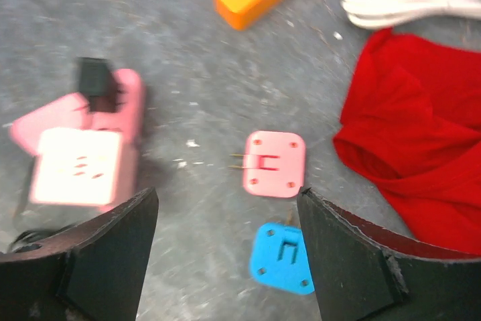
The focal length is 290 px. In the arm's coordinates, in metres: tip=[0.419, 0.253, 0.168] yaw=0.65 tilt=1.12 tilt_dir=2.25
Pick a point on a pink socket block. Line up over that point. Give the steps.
Pink socket block: pixel (274, 157)
Spot straight below the gripper: (238, 211)
Offset right in the image ≈ 0.037 m
Offset up in the image ≈ 0.052 m
Image right, in the arm's axes = (cos(yaw), sin(yaw)) = (cos(0.65), sin(0.65)) = (0.796, 0.605)
Image up, in the arm's axes = (-sin(yaw), cos(yaw)) = (-0.605, 0.796)
Move = offset right · image right + offset up · image up = 0.037 · (0.796, 0.605) + 0.052 · (-0.605, 0.796) = (-0.002, 0.064) m
Target = tip + move = (0.419, 0.253) + (-0.002, 0.064) = (0.417, 0.317) m
Distance to move = √((-0.002)² + 0.064²) = 0.064 m
Lined up before moving (within 0.02 m)? 0.064 ≥ 0.02, so no
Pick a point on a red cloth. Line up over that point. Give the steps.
Red cloth: pixel (426, 137)
Spot straight below the gripper: (238, 211)
Offset right in the image ≈ 0.161 m
Offset up in the image ≈ 0.056 m
Image right, in the arm's axes = (cos(yaw), sin(yaw)) = (cos(0.65), sin(0.65)) = (0.796, 0.605)
Image up, in the arm's axes = (-sin(yaw), cos(yaw)) = (-0.605, 0.796)
Move = offset right · image right + offset up · image up = 0.161 · (0.796, 0.605) + 0.056 · (-0.605, 0.796) = (0.094, 0.142) m
Target = tip + move = (0.419, 0.253) + (0.094, 0.142) = (0.513, 0.395) m
Distance to move = √(0.094² + 0.142²) = 0.170 m
Lined up before moving (within 0.02 m)? 0.170 ≥ 0.02, so no
